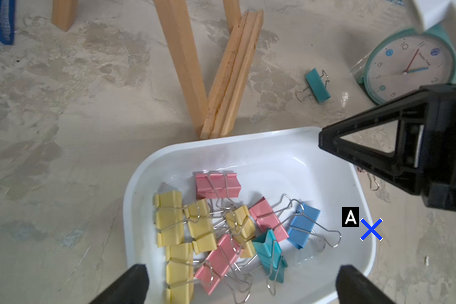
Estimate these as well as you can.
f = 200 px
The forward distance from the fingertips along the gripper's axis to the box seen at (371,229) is eleven centimetres.
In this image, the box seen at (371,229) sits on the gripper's right.
